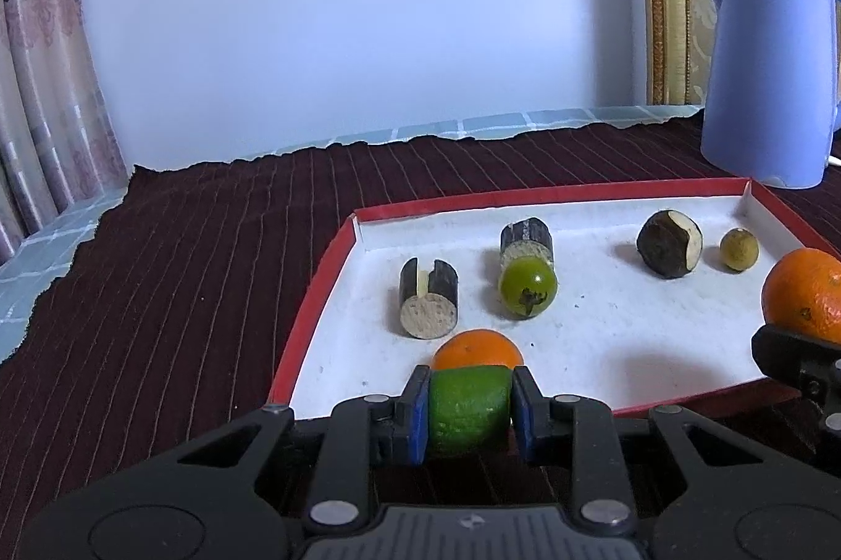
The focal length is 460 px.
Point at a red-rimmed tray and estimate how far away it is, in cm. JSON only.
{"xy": [318, 306], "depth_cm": 25.0}
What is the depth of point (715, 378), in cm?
20.6
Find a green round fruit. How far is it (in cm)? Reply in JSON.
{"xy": [528, 288], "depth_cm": 24.5}
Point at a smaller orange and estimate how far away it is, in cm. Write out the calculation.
Pixel: (476, 350)
Endpoints: (437, 349), (517, 348)
Apparent span = sqrt((517 - 437)**2 + (349 - 348)**2) = 80 px
Actual span ~ 3.6 cm
Distance = focal length * actual span / apparent span = 460 * 3.6 / 80 = 20.7 cm
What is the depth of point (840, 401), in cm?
8.8
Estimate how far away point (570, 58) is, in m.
0.779
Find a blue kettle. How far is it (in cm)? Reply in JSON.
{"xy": [785, 72], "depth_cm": 33.2}
